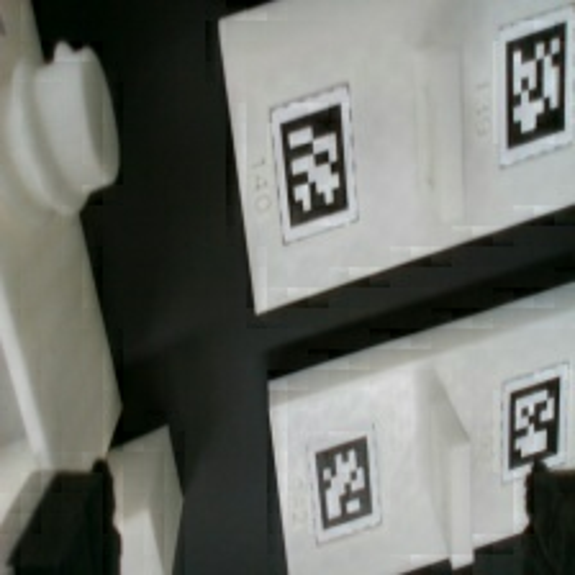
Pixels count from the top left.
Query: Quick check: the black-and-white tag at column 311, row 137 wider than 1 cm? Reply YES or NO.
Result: YES
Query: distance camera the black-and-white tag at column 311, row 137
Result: 13.1 cm
